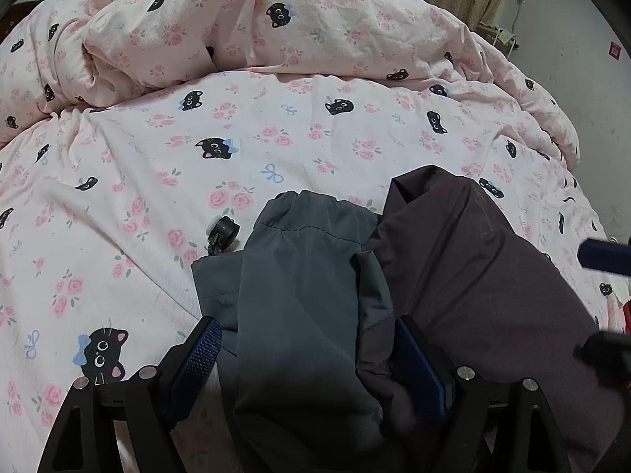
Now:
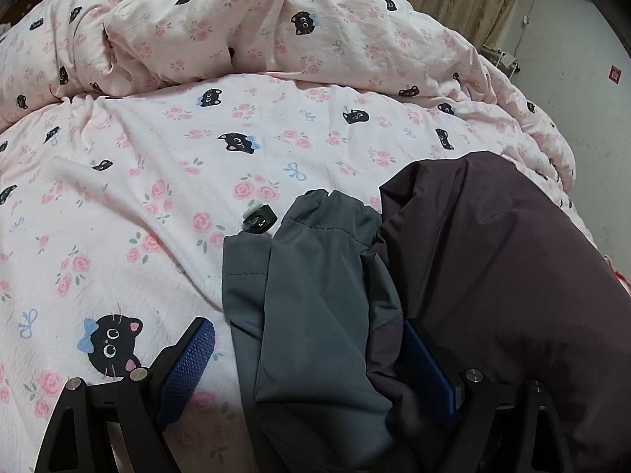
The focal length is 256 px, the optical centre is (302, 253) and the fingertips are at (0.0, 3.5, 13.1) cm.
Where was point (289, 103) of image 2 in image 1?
[270, 98]
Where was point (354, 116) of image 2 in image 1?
[338, 106]
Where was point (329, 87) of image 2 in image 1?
[312, 78]
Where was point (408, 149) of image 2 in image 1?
[396, 137]
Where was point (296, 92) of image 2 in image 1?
[278, 86]
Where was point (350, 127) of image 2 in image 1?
[333, 119]
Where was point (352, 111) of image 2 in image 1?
[335, 100]
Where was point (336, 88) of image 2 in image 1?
[320, 78]
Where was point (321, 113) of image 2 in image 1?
[303, 106]
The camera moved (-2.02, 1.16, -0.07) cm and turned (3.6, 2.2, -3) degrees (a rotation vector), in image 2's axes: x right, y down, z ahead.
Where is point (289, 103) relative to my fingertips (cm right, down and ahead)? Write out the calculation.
Same point in image 1: (270, 98)
Lens distortion: too large to triangulate
Depth by eye ≈ 23.9 cm
Right of the camera ≈ -1.4 cm
Down from the camera ≈ -15.9 cm
From the fingertips = (right, down, depth) - fingertips = (-1.4, -15.9, 23.9) - (0.0, 3.5, 13.1) = (-1.4, -19.4, 10.8) cm
Is that point where the fingertips would close? no
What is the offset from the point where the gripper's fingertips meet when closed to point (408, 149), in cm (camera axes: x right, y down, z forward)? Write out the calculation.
Same point in image 1: (396, 137)
Lens distortion: too large to triangulate
Depth by eye ≈ 23.5 cm
Right of the camera ≈ 11.1 cm
Down from the camera ≈ -10.8 cm
From the fingertips = (right, down, depth) - fingertips = (11.1, -10.8, 23.5) - (0.0, 3.5, 13.1) = (11.1, -14.3, 10.4) cm
Is that point where the fingertips would close? no
